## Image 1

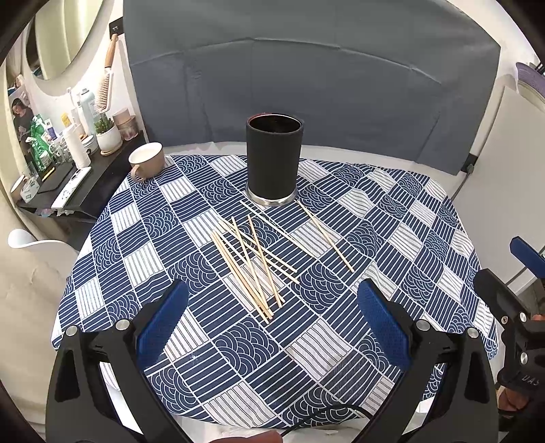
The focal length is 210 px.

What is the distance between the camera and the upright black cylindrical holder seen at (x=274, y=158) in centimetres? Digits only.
36.1
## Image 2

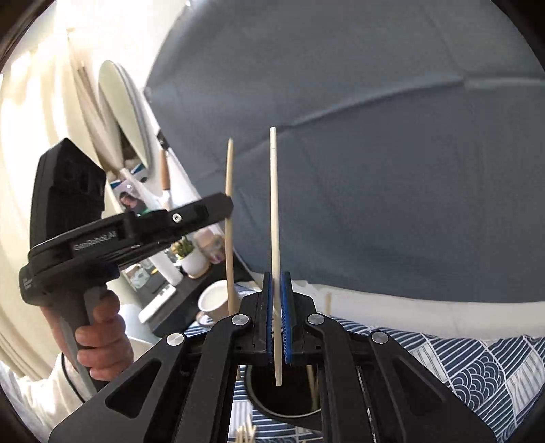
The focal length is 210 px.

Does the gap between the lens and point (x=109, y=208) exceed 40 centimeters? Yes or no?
Yes
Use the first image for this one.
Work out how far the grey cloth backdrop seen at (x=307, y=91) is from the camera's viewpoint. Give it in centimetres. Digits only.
47.0
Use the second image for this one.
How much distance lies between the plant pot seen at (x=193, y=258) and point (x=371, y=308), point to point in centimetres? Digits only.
47.8
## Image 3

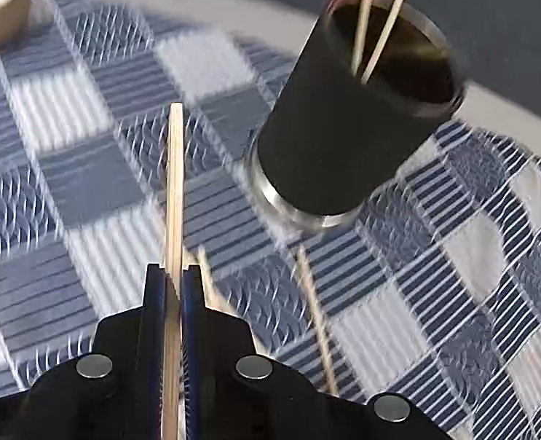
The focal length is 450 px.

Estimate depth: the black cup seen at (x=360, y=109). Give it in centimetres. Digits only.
25.1
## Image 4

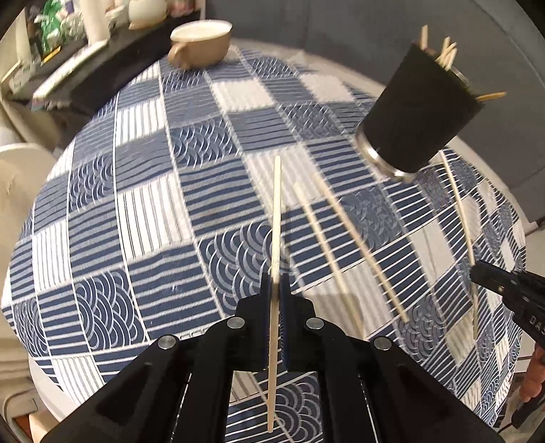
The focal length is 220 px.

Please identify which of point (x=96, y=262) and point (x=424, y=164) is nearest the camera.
point (x=96, y=262)
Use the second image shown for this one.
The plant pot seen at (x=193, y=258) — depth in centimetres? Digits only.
57.3
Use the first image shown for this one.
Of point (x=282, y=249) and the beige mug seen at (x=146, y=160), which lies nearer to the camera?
point (x=282, y=249)
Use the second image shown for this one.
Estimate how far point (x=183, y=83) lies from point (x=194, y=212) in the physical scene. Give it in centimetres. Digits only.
33.6
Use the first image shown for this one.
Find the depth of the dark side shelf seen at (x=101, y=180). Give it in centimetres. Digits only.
41.2
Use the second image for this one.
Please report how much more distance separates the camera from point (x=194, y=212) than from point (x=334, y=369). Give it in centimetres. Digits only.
7.4
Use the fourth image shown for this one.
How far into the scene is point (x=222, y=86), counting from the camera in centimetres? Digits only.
27.6
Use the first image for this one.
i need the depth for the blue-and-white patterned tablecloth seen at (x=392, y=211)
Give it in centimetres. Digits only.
43.7
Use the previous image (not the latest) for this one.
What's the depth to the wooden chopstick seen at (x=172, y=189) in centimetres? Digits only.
12.9
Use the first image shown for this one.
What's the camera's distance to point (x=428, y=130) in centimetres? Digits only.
49.0
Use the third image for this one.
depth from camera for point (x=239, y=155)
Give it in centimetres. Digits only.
38.4
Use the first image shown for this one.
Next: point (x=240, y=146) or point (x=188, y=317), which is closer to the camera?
point (x=188, y=317)
